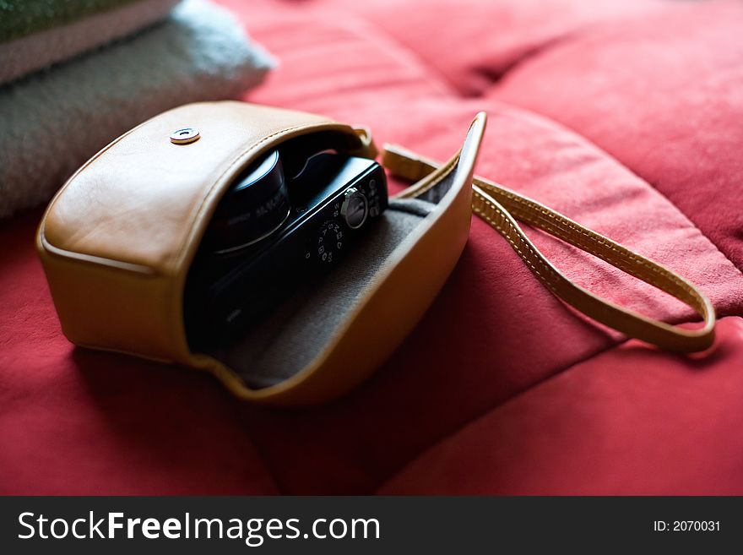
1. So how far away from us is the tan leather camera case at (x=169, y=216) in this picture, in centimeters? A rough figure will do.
The tan leather camera case at (x=169, y=216) sits about 37 cm away.
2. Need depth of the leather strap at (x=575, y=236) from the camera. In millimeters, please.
It's roughly 437 mm from the lens.
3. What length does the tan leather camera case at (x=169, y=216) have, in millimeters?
Around 151 mm long.
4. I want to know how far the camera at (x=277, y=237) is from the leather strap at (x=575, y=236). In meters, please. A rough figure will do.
It comes to 0.13 m.
